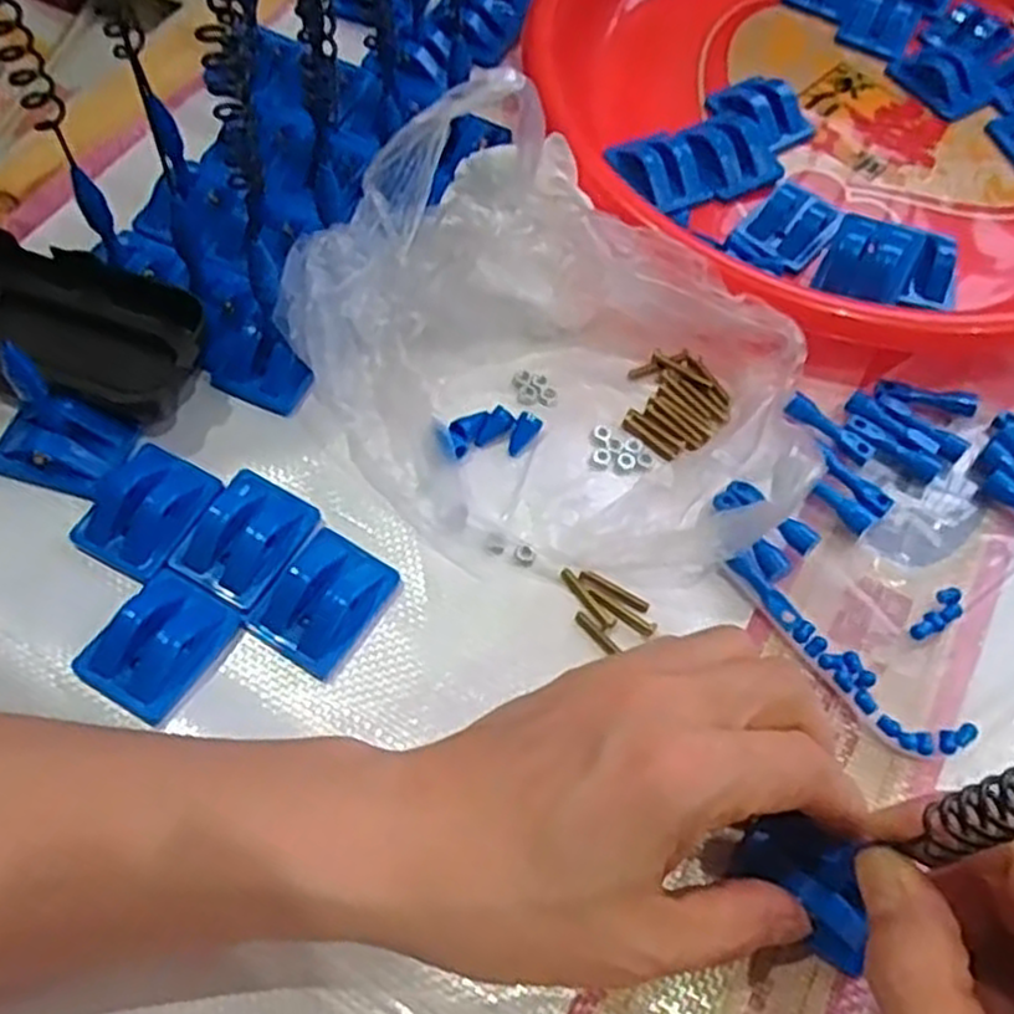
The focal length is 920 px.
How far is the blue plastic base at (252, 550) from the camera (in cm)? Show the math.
Opposite edges: (284, 489), (208, 589)
True size ≈ 4.3 cm
Apparent size = √((284 - 208)² + (589 - 489)²) = 126 px
Depth = focal length · true size / apparent size = 920 · 4.3 / 126 = 31.4 cm
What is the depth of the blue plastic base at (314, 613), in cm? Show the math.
Opposite edges: (365, 552), (282, 655)
True size ≈ 4.4 cm
Apparent size = √((365 - 282)² + (655 - 552)²) = 132 px
Depth = focal length · true size / apparent size = 920 · 4.4 / 132 = 30.7 cm
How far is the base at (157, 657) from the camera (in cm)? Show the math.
Opposite edges: (211, 593), (112, 702)
True size ≈ 4.7 cm
Apparent size = √((211 - 112)² + (702 - 593)²) = 147 px
Depth = focal length · true size / apparent size = 920 · 4.7 / 147 = 29.4 cm
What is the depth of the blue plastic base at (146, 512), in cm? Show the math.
Opposite edges: (182, 459), (101, 562)
True size ≈ 4.5 cm
Apparent size = √((182 - 101)² + (562 - 459)²) = 131 px
Depth = focal length · true size / apparent size = 920 · 4.5 / 131 = 31.6 cm
